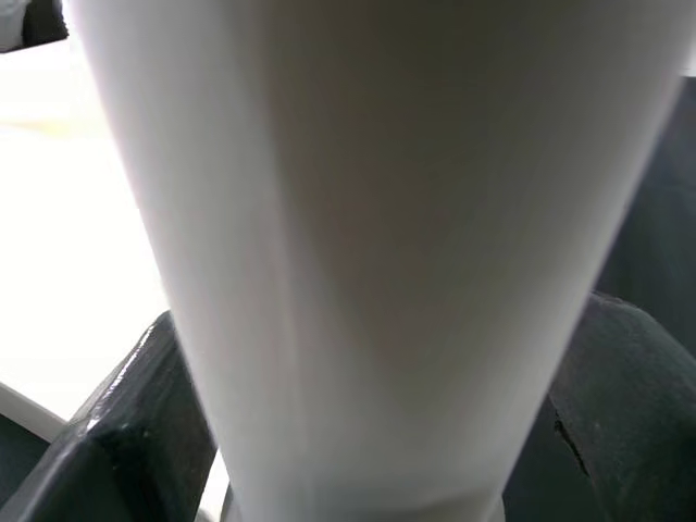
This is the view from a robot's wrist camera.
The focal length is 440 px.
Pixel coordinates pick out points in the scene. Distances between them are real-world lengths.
pixel 644,504 ↔ pixel 160,335 distance: 7 centimetres
pixel 327,114 ↔ pixel 275,492 distance: 5 centimetres
pixel 422,111 ↔ pixel 487,495 distance: 6 centimetres
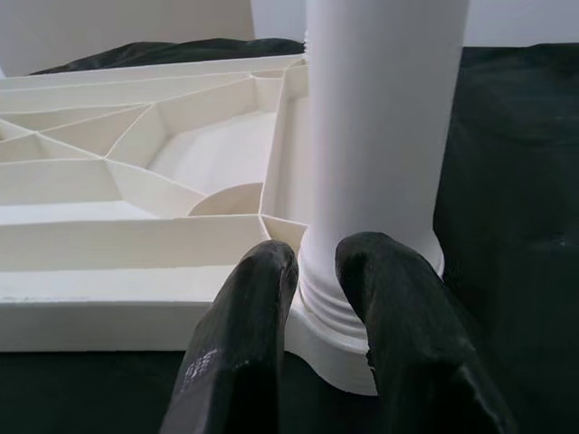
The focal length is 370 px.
pixel 212,313 ↔ pixel 318,253 distance: 6 centimetres
pixel 555,152 ↔ pixel 408,127 distance: 22 centimetres
pixel 525,112 ↔ pixel 314,34 distance: 29 centimetres
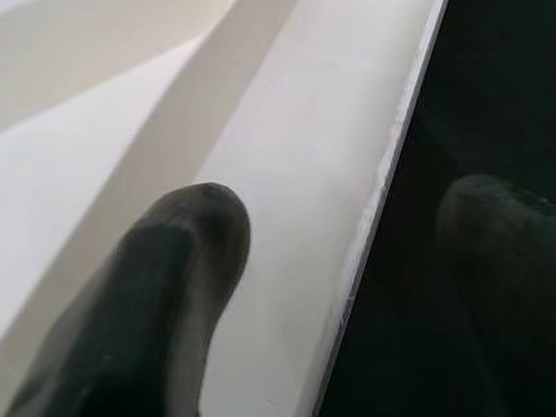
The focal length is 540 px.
pixel 228,153 ↔ pixel 514,246 distance: 11 centimetres
pixel 488,259 ↔ pixel 476,215 distance: 1 centimetre
pixel 173,255 ↔ pixel 315,182 distance: 10 centimetres
